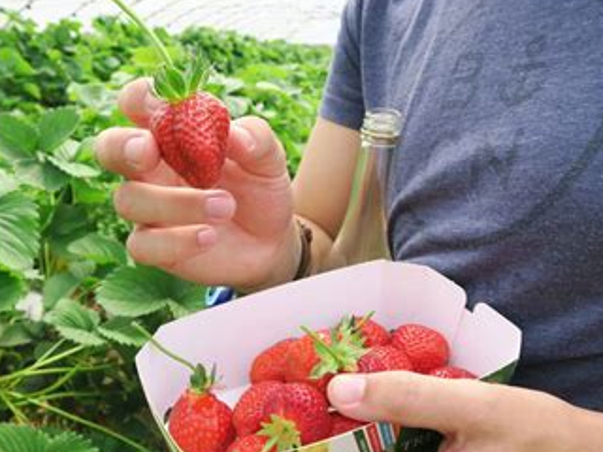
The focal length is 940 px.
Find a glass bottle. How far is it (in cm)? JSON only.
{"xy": [370, 193], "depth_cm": 66.6}
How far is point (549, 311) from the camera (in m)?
0.520
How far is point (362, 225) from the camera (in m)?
0.692
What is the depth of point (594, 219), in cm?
49.0
